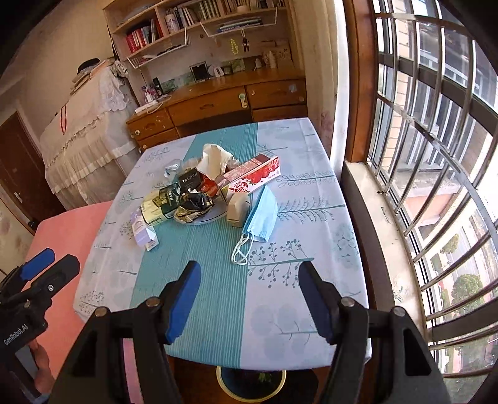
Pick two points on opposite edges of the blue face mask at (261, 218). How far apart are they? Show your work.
Physical size: about 13.1 cm
Edges: (242, 264), (273, 194)
Size in pixels = sqrt((273 - 242)^2 + (264 - 194)^2) = 77 px
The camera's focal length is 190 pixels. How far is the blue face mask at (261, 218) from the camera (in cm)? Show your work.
Distance = focal length * physical size / size in pixels = 190 * 13.1 / 77 = 32.3 cm
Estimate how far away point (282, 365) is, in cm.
19.5
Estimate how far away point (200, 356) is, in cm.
21.8
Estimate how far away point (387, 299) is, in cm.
51.1
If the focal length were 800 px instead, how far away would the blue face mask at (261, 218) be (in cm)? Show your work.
Distance = focal length * physical size / size in pixels = 800 * 13.1 / 77 = 136.1 cm
